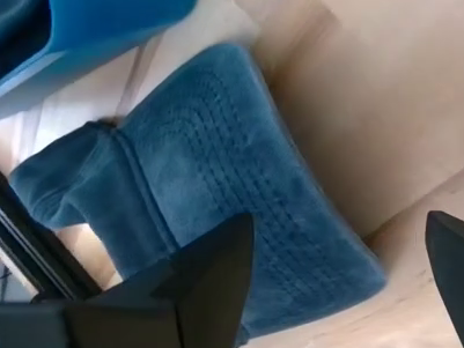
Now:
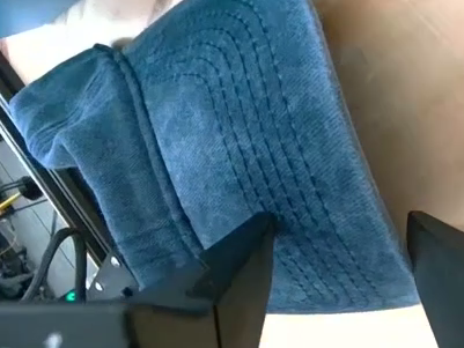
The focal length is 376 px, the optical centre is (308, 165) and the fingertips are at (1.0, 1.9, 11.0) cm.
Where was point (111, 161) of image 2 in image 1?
[115, 212]
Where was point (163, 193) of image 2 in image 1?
[160, 233]
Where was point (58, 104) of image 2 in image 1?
[59, 174]
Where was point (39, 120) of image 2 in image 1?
[42, 189]
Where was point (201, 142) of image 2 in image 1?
[187, 183]
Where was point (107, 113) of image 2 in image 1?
[107, 174]
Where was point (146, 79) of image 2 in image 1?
[138, 143]
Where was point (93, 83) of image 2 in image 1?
[92, 155]
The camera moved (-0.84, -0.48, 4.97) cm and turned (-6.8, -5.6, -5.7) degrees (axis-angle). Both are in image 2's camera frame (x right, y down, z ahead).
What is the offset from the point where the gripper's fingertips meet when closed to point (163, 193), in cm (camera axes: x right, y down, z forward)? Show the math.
Match in image 1: (160, 233)
Lens distortion: too large to triangulate
Depth ≈ 13.0 cm
Right of the camera = (x - centre x) × depth / focal length = (163 - 308) × 13.0 / 376 = -5.0 cm
Down from the camera = (y - centre y) × depth / focal length = (193 - 165) × 13.0 / 376 = 1.0 cm
From the fingertips = (right, down, depth) - fingertips = (-5.0, 1.0, 13.0) - (1.0, 1.9, 11.0) = (-6.0, -0.9, 2.0) cm
Would the fingertips close on that exact spot? no
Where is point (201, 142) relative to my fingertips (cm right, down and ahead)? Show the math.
Match in image 1: (187, 183)
Lens distortion: too large to triangulate
Depth ≈ 11.6 cm
Right of the camera = (x - centre x) × depth / focal length = (201 - 308) × 11.6 / 376 = -3.3 cm
Down from the camera = (y - centre y) × depth / focal length = (142 - 165) × 11.6 / 376 = -0.7 cm
From the fingertips = (right, down, depth) - fingertips = (-3.3, -0.7, 11.6) - (1.0, 1.9, 11.0) = (-4.3, -2.6, 0.6) cm
Would the fingertips close on that exact spot? no
